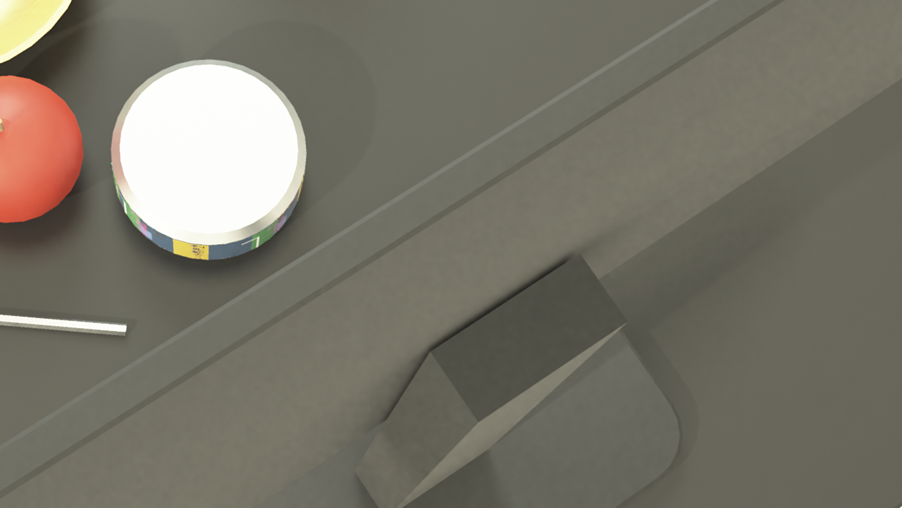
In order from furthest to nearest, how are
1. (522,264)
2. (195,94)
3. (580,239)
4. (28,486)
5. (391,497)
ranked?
(195,94)
(391,497)
(580,239)
(522,264)
(28,486)

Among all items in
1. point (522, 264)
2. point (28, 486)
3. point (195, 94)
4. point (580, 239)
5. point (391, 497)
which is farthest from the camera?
point (195, 94)

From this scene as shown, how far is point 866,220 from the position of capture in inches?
33.93

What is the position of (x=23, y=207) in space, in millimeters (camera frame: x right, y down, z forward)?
(-181, -20, 769)

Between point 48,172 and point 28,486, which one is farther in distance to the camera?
point 48,172

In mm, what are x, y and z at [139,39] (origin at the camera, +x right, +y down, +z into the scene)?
(-144, -99, 835)

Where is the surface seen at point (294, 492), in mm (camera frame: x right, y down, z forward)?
(-68, 103, 784)

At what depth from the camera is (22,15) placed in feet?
2.693

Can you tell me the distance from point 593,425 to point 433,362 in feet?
0.941

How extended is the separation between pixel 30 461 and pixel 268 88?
49.7 cm

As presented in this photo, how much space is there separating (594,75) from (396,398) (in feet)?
0.946

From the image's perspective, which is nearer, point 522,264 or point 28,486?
point 28,486

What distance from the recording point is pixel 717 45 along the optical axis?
0.357 metres

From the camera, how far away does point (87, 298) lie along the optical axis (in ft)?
2.634

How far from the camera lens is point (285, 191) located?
0.791m

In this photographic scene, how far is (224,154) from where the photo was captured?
791mm

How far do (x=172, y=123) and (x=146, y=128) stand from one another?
1.1cm

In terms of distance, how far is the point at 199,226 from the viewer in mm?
782

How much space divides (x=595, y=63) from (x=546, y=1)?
0.039m

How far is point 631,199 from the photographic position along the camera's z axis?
512mm

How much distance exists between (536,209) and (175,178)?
40.2cm

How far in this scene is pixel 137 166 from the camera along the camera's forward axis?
784 mm

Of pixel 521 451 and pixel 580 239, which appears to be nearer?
pixel 580 239
